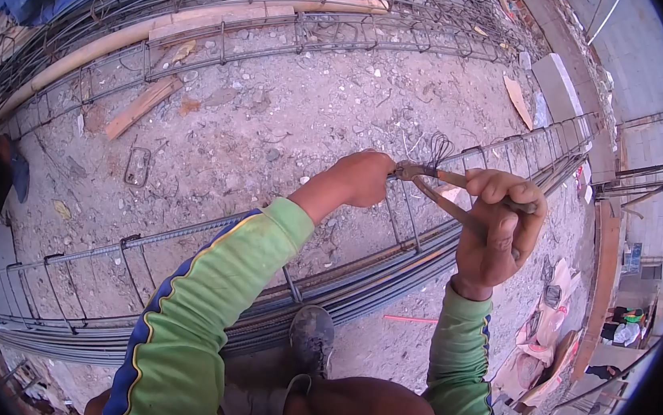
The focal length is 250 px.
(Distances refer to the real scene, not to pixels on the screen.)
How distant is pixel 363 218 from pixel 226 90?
0.49 metres

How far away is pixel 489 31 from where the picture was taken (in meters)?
0.81

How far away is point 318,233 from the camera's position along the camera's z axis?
0.59 meters

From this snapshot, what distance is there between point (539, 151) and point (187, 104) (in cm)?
147.7

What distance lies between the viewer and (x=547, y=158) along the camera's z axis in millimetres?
872

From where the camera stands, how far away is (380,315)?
603 mm

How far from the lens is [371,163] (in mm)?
325

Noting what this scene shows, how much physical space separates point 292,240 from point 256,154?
1.217 feet

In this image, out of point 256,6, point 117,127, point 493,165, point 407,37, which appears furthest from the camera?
point 493,165

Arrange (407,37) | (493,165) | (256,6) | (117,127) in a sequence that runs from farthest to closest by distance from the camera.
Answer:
(493,165) → (407,37) → (256,6) → (117,127)

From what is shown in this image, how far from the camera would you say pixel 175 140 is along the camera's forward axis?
503mm

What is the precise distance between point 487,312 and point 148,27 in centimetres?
93.3

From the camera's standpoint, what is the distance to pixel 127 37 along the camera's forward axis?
1.257 feet

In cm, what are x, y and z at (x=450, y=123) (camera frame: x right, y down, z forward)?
(40.4, -26.8, 72.1)

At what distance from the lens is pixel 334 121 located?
2.040 ft

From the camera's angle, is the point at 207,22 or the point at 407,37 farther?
the point at 407,37

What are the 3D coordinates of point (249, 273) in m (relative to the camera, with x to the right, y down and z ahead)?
(-0.078, 0.064, 0.221)

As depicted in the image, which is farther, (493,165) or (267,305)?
(493,165)

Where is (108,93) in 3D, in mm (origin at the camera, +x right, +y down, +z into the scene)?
(-639, -306, 427)

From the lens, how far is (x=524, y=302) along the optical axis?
0.78 m

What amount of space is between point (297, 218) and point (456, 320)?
0.24 meters

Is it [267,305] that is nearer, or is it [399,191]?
[267,305]

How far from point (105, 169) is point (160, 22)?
16.91 inches
